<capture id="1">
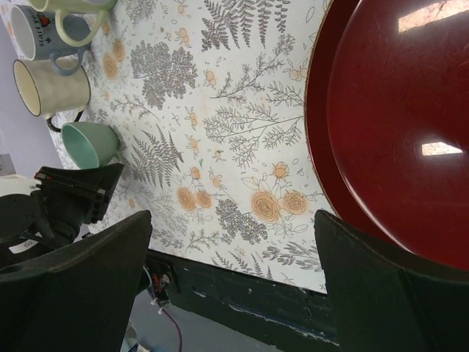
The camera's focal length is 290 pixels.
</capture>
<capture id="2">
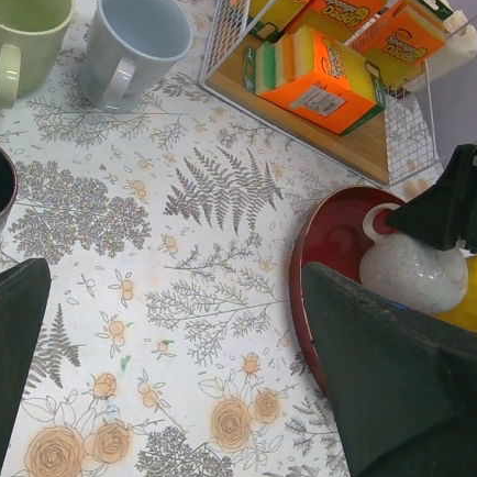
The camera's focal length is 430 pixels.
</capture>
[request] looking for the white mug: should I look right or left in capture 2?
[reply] right
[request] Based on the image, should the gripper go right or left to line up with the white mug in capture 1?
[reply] left
